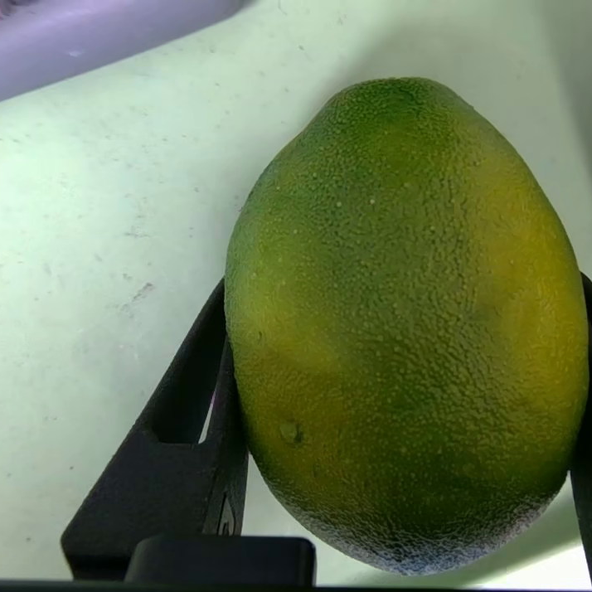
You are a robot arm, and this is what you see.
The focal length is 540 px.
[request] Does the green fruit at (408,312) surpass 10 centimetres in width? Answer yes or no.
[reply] no
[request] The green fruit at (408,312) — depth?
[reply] 8.2 centimetres
